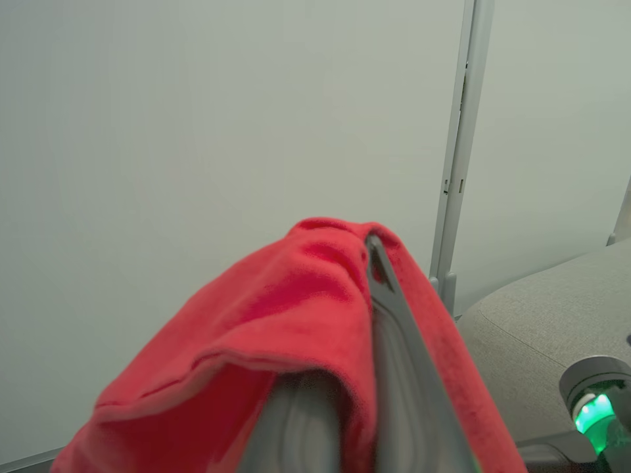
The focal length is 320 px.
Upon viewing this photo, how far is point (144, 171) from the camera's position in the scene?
481 millimetres

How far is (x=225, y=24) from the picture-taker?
448mm

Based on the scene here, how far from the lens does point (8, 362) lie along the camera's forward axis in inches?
19.48

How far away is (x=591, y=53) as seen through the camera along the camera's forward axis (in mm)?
796

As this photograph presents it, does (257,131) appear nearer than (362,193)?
Yes

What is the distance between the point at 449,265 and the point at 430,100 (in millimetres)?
425

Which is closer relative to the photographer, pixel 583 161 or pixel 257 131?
pixel 257 131

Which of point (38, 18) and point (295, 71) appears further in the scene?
point (295, 71)

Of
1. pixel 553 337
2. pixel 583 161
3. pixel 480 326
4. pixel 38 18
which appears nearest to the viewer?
pixel 38 18

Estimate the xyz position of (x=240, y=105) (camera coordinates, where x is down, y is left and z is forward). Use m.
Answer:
(-0.201, 0.112, 0.497)

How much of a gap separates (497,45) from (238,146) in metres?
0.62

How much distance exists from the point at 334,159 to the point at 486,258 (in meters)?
0.58

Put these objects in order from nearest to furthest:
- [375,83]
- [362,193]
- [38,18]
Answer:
[38,18], [375,83], [362,193]

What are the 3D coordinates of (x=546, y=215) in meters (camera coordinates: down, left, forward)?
(-0.068, -0.739, 0.948)

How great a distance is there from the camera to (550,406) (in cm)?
39.3

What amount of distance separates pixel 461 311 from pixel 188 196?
0.80 meters

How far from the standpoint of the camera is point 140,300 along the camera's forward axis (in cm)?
54.4

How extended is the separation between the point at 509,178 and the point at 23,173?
38.64 inches

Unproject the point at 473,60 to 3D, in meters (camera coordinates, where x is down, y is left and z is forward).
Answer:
(-0.387, -0.346, 0.653)

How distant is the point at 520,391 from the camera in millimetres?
428

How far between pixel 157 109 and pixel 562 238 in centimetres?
124.2

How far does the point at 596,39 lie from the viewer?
783 mm

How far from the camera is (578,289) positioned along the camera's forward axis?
0.52m
